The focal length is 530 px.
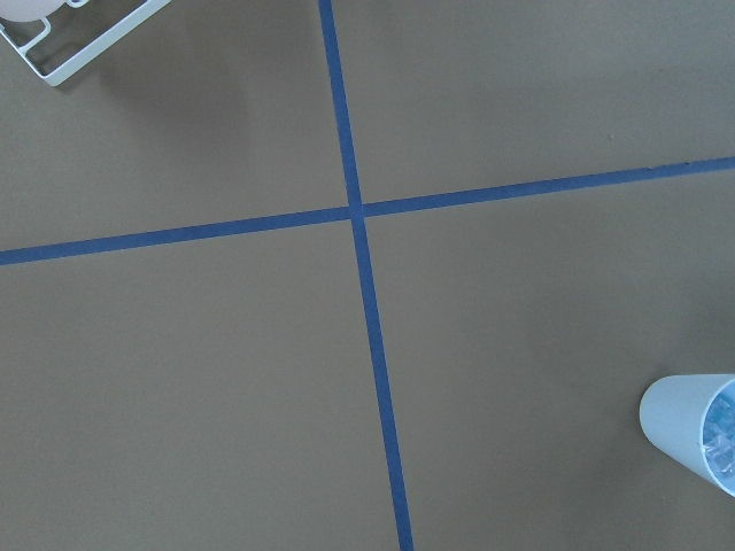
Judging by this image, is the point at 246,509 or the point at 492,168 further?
the point at 492,168

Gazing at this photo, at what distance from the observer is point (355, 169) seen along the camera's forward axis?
38.0cm

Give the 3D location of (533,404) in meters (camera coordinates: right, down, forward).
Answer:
(0.119, 0.091, 0.384)

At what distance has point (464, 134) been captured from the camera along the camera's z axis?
0.387m

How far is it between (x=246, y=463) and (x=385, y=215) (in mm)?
197

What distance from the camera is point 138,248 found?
1.195 feet

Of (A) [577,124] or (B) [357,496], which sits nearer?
(B) [357,496]

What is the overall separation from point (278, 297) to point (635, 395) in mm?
269

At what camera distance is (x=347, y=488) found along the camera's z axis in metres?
0.371

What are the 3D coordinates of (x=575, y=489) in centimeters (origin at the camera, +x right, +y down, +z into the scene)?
(15.0, 15.2, 38.4)

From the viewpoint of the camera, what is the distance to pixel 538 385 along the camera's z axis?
0.385 metres

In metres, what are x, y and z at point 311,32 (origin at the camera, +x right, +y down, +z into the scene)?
(-0.040, -0.175, 0.381)

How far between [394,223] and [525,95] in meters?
0.136

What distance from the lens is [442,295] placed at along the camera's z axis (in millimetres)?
381

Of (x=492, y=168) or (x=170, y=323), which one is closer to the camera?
(x=170, y=323)

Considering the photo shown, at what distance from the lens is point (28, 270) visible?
0.358 meters

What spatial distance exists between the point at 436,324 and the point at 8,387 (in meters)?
0.292

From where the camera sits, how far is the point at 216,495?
0.363m

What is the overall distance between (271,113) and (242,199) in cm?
6.4

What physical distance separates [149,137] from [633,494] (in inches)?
16.84

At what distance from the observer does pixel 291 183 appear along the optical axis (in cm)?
37.5
